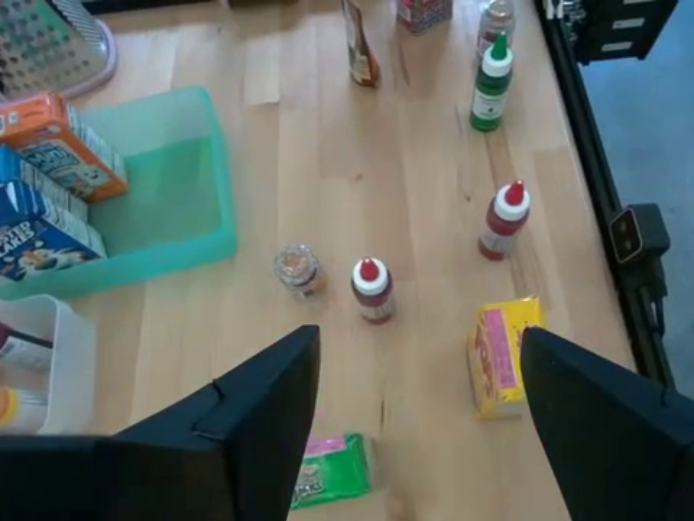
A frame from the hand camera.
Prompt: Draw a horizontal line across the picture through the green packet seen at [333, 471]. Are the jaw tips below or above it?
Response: above

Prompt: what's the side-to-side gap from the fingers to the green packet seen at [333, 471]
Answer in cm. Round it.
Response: left by 4 cm

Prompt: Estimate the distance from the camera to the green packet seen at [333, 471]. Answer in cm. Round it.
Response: 29 cm

